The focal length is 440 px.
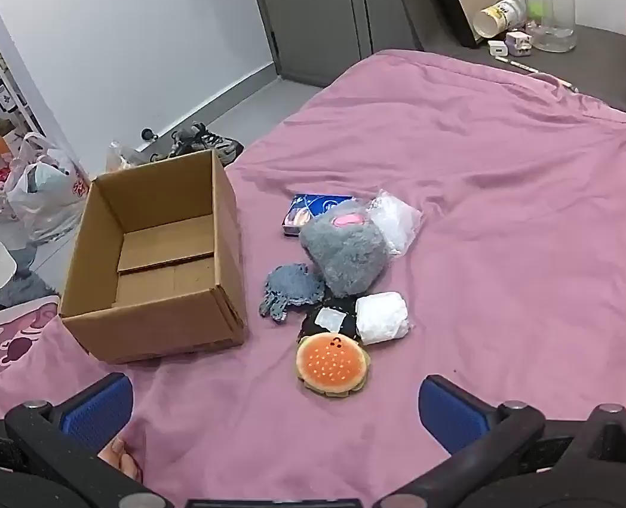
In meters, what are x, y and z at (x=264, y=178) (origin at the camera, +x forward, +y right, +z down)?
(0.576, -0.062, -0.099)

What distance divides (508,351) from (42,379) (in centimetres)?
48.8

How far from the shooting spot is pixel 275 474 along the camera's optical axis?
12.93 inches

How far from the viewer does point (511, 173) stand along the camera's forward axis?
0.49m

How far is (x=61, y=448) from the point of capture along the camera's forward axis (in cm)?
6.2

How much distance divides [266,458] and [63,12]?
1.36m

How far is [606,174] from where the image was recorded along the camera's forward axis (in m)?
0.47

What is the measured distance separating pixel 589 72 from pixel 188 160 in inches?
30.75

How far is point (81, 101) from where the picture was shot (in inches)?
48.94

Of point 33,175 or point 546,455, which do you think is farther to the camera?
point 33,175

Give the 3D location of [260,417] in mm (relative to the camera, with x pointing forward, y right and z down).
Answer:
(369, -44, 142)

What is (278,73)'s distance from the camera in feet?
5.97

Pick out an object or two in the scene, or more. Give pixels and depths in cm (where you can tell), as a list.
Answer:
- clear plastic bag [392, 220]
- burger plush [334, 363]: 36.0 cm
- pink bed sheet [530, 235]: 43.9 cm
- grey fluffy plush [345, 252]: 38.7 cm
- blue packet [309, 214]

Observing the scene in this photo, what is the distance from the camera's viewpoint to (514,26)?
0.83m

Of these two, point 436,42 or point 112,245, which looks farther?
point 436,42

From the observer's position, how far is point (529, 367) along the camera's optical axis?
0.34 meters

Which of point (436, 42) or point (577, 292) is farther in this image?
point (436, 42)

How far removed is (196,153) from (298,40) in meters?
1.37
